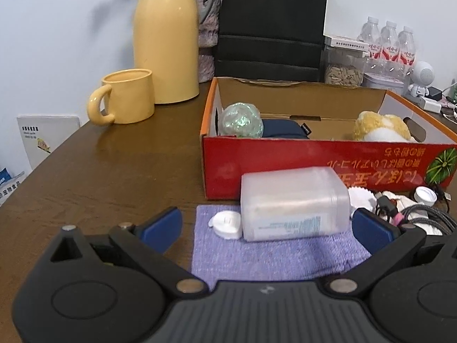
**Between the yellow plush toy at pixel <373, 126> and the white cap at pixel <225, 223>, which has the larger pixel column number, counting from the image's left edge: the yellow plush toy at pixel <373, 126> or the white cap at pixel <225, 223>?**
the yellow plush toy

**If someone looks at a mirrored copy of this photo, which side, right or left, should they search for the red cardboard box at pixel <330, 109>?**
left

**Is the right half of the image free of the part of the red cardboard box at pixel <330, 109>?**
no

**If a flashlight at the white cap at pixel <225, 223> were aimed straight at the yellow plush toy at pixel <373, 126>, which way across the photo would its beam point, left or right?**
right

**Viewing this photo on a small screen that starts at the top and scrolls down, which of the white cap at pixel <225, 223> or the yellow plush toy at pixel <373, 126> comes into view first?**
the yellow plush toy

